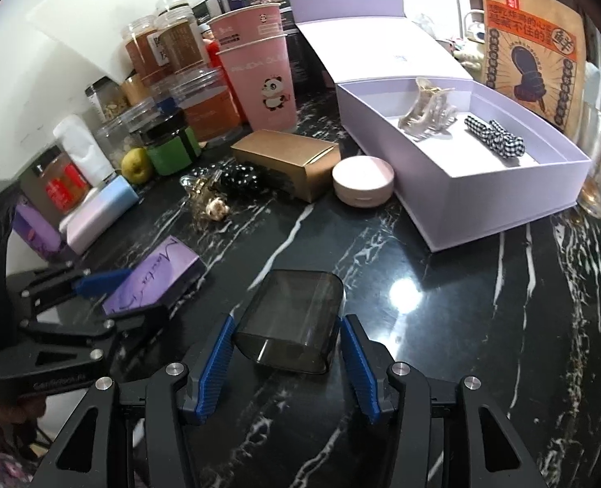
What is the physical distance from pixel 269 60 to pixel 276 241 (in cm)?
20.4

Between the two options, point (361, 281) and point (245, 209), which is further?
point (245, 209)

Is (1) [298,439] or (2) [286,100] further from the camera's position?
(2) [286,100]

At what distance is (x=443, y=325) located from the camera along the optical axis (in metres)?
0.12

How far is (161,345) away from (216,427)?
7.1cm

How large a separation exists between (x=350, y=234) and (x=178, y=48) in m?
0.34

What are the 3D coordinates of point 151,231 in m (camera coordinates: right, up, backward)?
(-0.156, 0.014, -0.234)

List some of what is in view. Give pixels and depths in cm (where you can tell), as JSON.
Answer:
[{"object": "open lilac box", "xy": [474, 202], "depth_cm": 12.7}, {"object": "checked bow", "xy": [495, 136]}, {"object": "smoky translucent case", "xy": [293, 321], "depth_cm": 10.3}]

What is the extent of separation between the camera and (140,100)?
314 mm

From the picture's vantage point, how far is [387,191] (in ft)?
0.59

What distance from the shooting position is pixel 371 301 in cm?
14.2

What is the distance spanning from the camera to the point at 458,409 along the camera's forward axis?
0.06 m

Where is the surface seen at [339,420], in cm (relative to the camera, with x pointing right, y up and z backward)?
(2.0, -8.6, -10.1)

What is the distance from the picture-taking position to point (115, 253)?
8.92 inches

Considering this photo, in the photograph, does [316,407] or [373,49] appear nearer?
[316,407]

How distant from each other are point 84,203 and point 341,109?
0.40 metres

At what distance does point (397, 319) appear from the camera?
5.16 inches

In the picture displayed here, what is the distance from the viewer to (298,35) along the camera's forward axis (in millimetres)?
345
